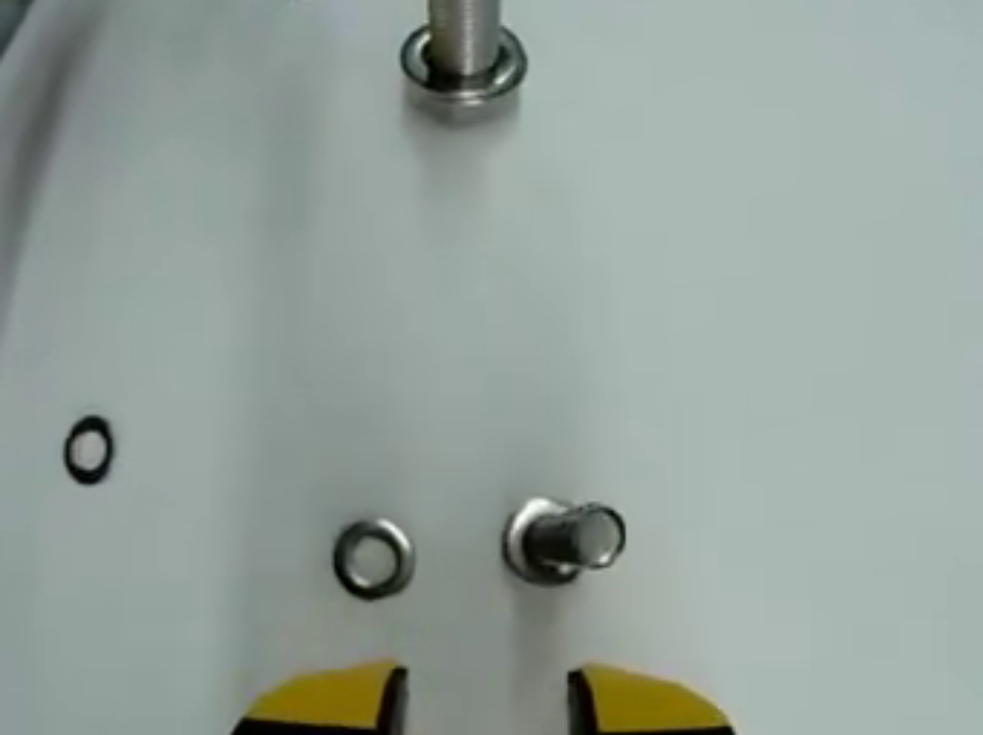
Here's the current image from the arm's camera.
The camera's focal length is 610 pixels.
- Tell me the width of the small metal washer near (373, 528) in the real world. Tell me briefly.
- Around 1.9 cm across.
